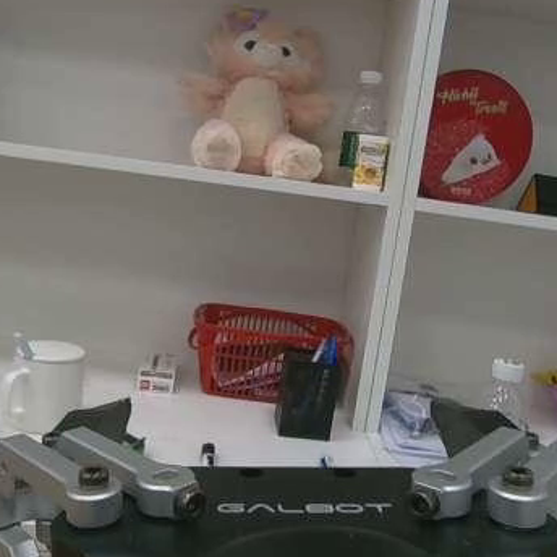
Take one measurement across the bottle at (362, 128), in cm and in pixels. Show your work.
Real size ≈ 5.9 cm
Opposite edges: (345, 125), (382, 133)
Size in pixels = √((382 − 345)² + (133 − 125)²) = 38 px
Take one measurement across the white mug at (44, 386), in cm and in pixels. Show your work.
Real size ≈ 9.5 cm
Opposite edges: (3, 383), (81, 390)
Size in pixels = √((81 − 3)² + (390 − 383)²) = 78 px
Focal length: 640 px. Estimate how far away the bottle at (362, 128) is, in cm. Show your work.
Distance = focal length × real size ÷ size in pixels = 640 × 5.9 ÷ 38 = 99.4 cm
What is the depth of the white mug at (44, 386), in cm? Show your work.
Distance = focal length × real size ÷ size in pixels = 640 × 9.5 ÷ 78 = 77.9 cm
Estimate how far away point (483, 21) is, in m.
1.087
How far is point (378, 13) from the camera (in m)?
1.079
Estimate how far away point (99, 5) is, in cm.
107.5
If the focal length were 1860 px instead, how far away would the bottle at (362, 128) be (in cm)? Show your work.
Distance = focal length × real size ÷ size in pixels = 1860 × 5.9 ÷ 38 = 288.8 cm
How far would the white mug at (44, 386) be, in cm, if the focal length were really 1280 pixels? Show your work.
Distance = focal length × real size ÷ size in pixels = 1280 × 9.5 ÷ 78 = 155.9 cm
